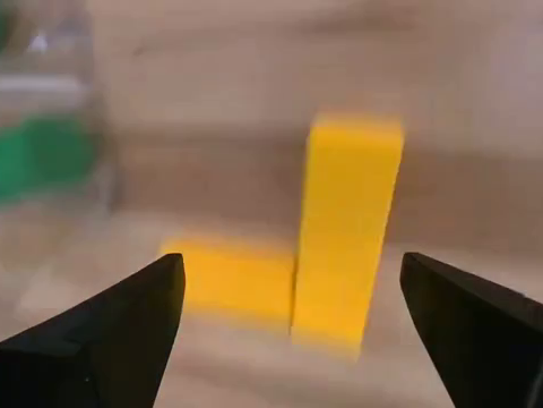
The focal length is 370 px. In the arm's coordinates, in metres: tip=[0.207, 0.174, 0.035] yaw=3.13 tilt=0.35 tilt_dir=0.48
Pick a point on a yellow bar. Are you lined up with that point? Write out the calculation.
Yellow bar: at (347, 227)
Going straight down, the gripper lands at: (317, 218)
Gap right in the picture ≈ 0.010 m
Gap up in the picture ≈ -0.001 m
Picture right, in the arm's axes = (cos(yaw), sin(yaw)) = (cos(3.13), sin(3.13)) = (-1.000, 0.012)
Picture up, in the arm's axes = (-sin(yaw), cos(yaw)) = (-0.012, -1.000)
Move = gap right × picture right + gap up × picture up = 0.010 × (-1.000, 0.012) + (-0.001) × (-0.012, -1.000) = (-0.010, 0.001) m
Target = tip + move = (0.207, 0.174) + (-0.010, 0.001) = (0.197, 0.175) m
Distance to move = √((-0.010)² + 0.001²) = 0.010 m
Lined up (within 0.02 m)? 0.010 < 0.02, so yes
